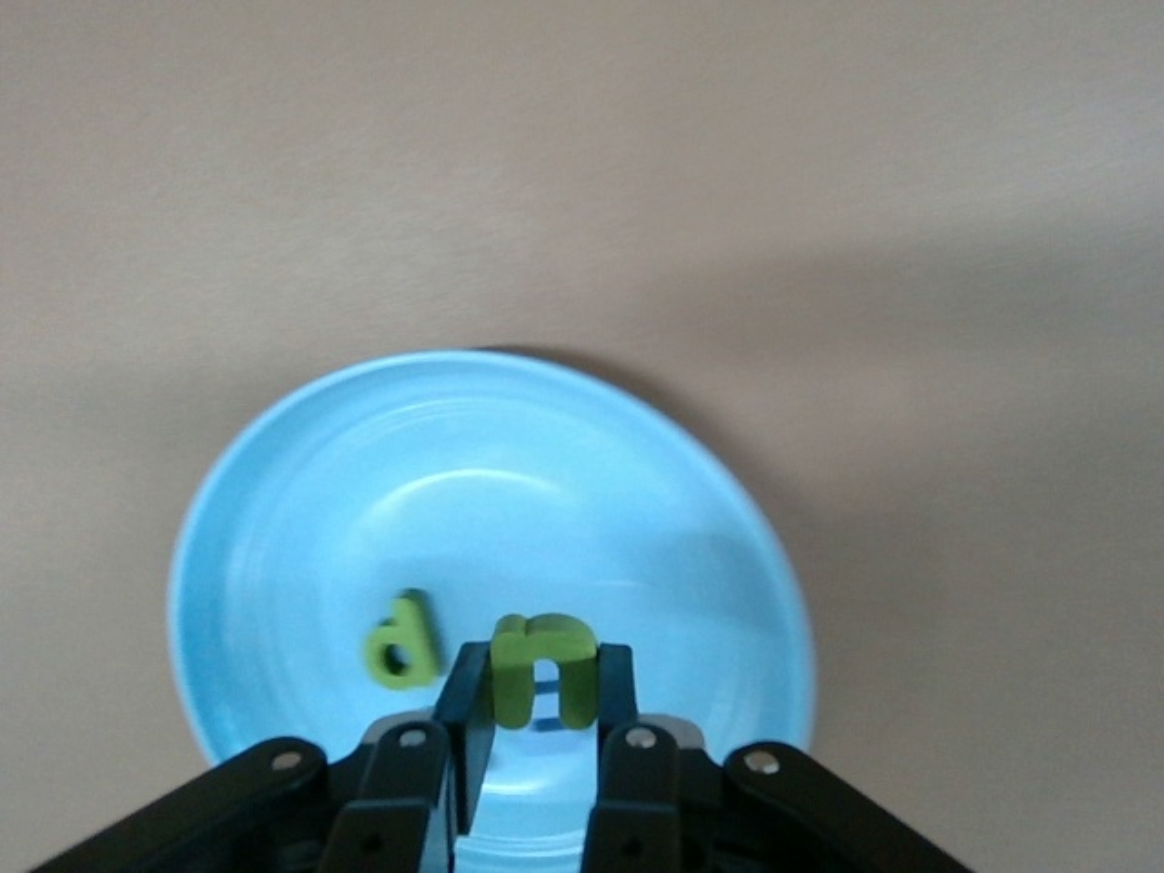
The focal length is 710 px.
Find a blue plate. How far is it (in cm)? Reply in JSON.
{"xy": [495, 482], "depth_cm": 22.3}
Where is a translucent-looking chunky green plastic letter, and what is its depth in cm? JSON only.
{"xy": [402, 655], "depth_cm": 23.9}
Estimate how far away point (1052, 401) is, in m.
0.198
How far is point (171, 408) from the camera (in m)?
0.238
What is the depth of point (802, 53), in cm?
18.8
